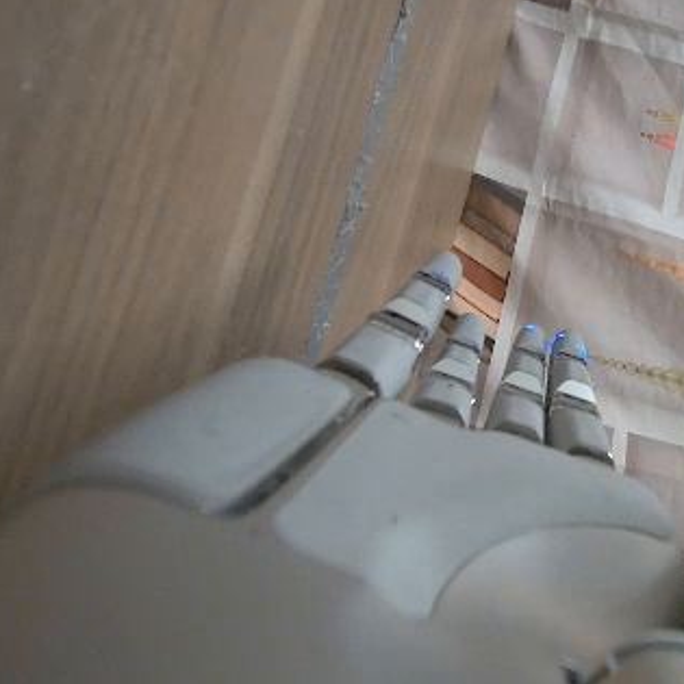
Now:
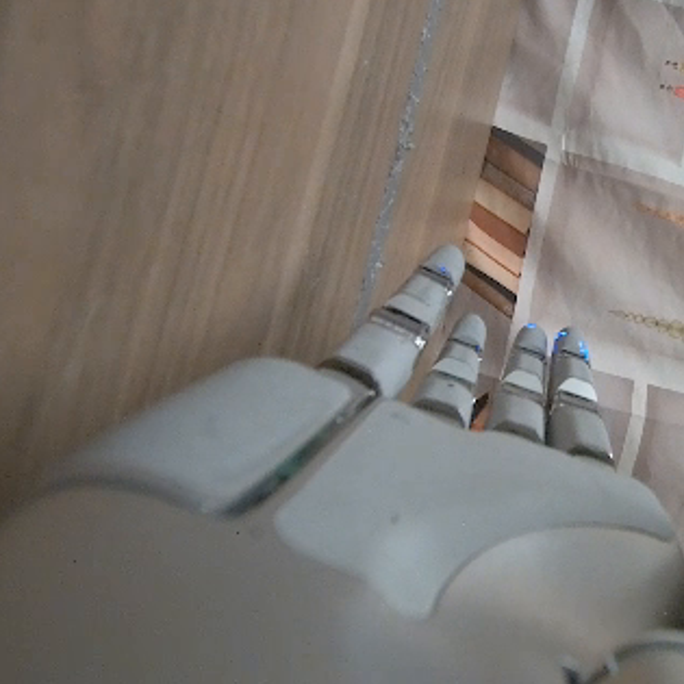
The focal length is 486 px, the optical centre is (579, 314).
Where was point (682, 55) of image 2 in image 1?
[663, 104]
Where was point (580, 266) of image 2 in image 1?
[560, 311]
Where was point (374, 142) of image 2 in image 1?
[315, 207]
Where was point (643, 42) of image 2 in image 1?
[624, 92]
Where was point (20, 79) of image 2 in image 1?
out of view
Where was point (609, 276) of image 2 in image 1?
[588, 322]
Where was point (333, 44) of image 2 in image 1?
[255, 120]
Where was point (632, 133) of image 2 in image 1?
[613, 180]
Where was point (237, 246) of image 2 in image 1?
[131, 331]
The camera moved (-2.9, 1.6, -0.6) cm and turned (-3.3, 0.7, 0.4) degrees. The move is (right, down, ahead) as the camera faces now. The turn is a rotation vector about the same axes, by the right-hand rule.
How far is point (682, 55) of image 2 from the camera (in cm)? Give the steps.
Match in image 1: (663, 104)
Lens distortion: small, but non-square pixels can throw off triangulation
Estimated depth ~ 53.2 cm
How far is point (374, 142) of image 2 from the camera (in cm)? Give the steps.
Match in image 1: (315, 207)
Lens distortion: small, but non-square pixels can throw off triangulation
Estimated depth ~ 22.2 cm
